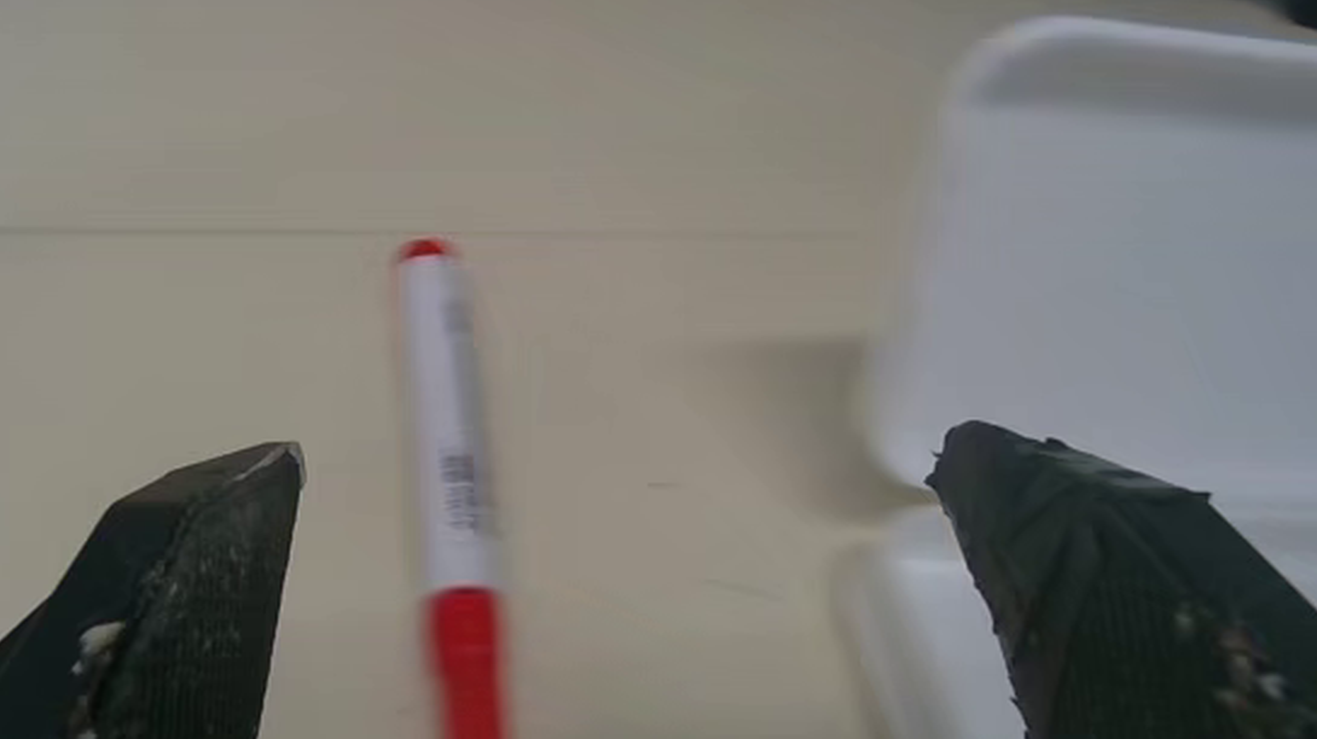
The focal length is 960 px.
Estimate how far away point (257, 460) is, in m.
0.091
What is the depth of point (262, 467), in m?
0.091
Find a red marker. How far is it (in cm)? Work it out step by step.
Pixel: (443, 518)
Edges: (418, 521), (492, 516)
Apparent span = √((492 - 418)² + (521 - 516)²) = 74 px
Actual span ≈ 1.6 cm
Depth = focal length · actual span / apparent span = 960 · 1.6 / 74 = 20.8 cm
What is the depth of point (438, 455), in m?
0.222
